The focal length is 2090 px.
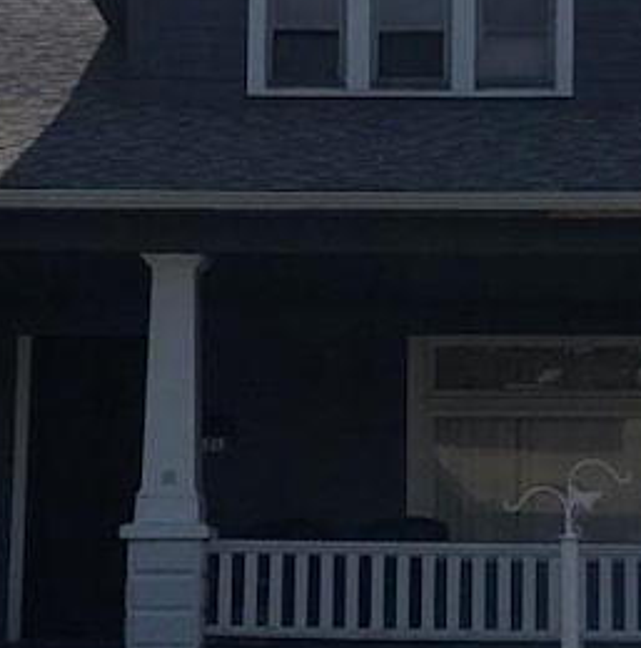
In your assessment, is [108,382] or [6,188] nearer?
[6,188]

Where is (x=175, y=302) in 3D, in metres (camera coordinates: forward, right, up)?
(12.04, -0.83, 0.12)

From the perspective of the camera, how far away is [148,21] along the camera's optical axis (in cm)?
1399

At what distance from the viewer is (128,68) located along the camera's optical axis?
13975 millimetres

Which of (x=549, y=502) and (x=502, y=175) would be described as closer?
(x=502, y=175)

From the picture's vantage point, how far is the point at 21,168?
12.3m

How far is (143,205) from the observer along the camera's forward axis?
11.8m

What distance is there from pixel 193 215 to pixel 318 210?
0.73 metres

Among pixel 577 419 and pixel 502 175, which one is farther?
pixel 577 419

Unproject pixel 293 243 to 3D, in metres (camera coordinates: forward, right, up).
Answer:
(11.99, -0.16, 0.47)

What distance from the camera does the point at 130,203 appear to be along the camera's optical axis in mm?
11754

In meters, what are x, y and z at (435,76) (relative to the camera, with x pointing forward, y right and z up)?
(13.91, 0.77, 1.66)

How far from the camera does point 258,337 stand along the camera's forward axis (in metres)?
14.3

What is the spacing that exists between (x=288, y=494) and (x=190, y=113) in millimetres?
2692

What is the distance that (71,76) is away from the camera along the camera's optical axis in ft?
47.4

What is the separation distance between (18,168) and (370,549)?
3030 mm

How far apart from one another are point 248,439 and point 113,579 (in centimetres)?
133

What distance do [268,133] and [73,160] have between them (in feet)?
4.30

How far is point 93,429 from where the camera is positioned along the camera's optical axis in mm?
14568

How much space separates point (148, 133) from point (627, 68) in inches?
126

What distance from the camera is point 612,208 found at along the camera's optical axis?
11614 mm
